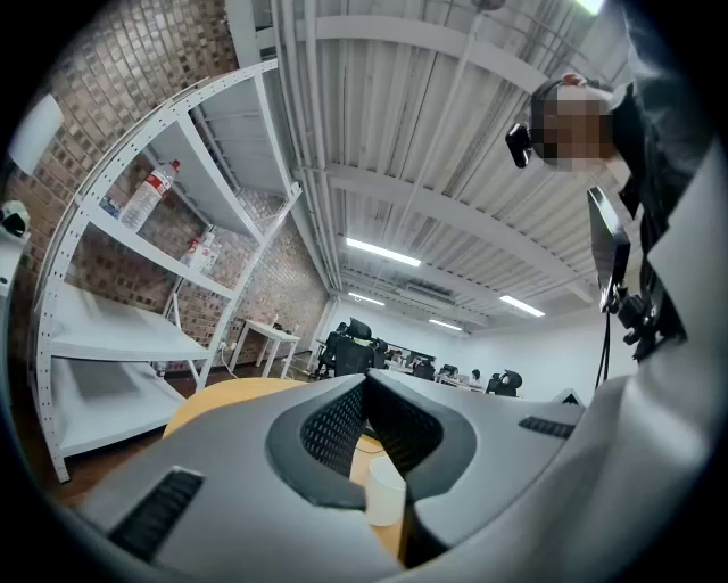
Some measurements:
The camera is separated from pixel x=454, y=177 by 61.0in.
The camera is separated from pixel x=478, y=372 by 123.2in.
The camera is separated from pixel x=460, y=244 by 95.4in.
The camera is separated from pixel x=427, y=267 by 128.3in.
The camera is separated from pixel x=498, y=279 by 110.0in.
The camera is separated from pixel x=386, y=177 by 70.1in.
